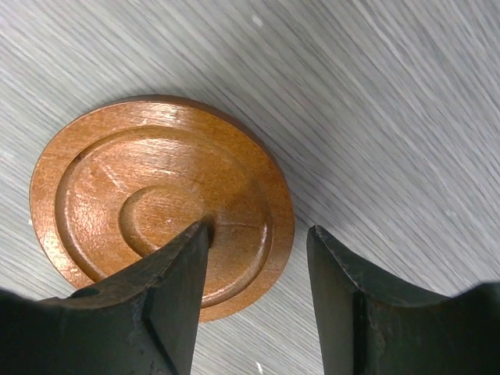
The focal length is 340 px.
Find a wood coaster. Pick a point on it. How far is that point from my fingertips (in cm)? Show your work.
Where the fingertips would meet: pixel (257, 232), depth ≈ 14.9 cm
Wood coaster: pixel (156, 163), depth ≈ 13.1 cm
Forward = object depth − fingertip depth = 13.1 − 14.9 = -1.8 cm
Right of the fingertips ≈ -3.9 cm
Down from the fingertips ≈ -2.9 cm
Straight-line distance = √(forward² + right² + down²) = √((-1.8)² + (-3.9)² + (-2.9)²) = 5.2 cm
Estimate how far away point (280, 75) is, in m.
0.125
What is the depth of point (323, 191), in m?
0.147
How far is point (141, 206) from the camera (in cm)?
14.1
